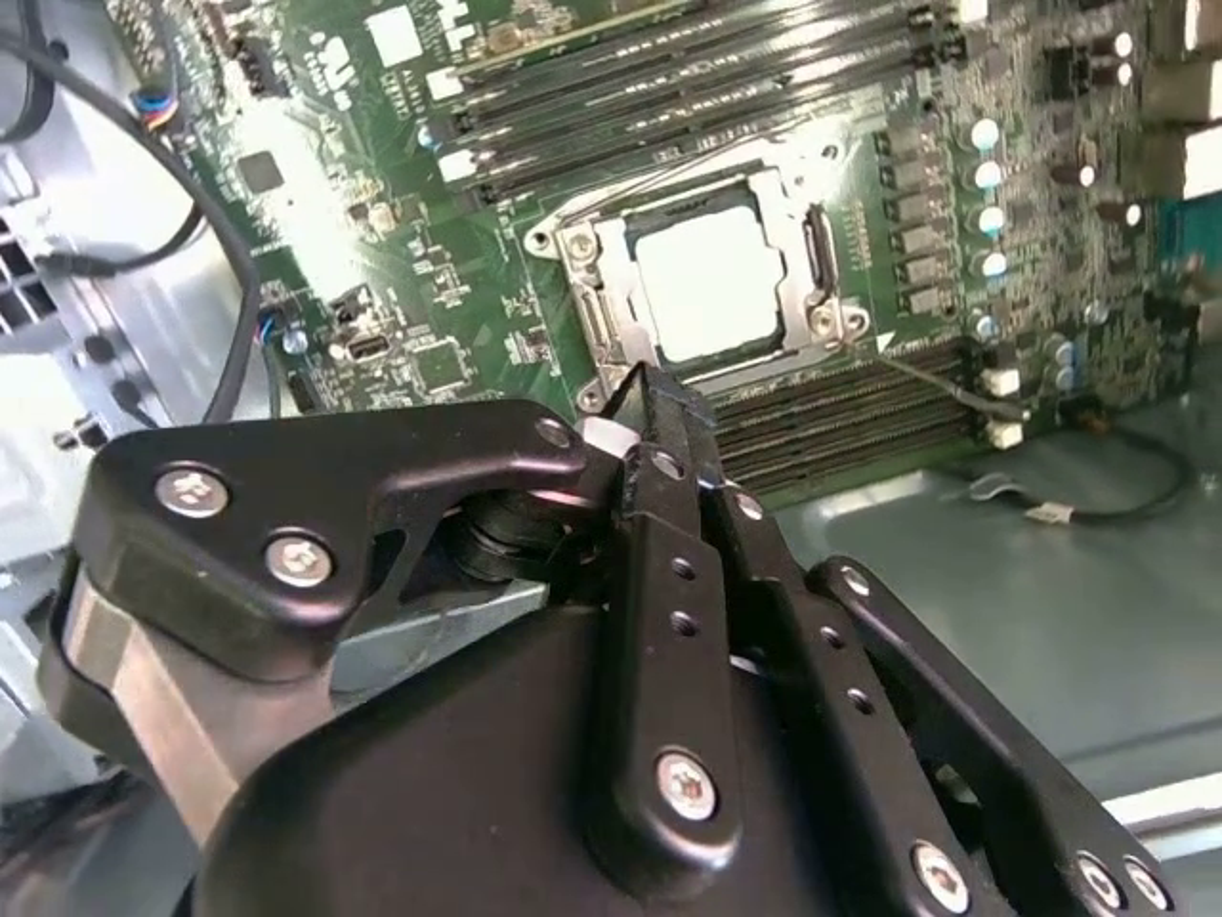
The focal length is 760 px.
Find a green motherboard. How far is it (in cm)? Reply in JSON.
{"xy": [464, 182], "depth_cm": 22.1}
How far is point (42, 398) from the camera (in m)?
0.17
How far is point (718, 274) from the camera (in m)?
0.24
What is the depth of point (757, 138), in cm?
23.2
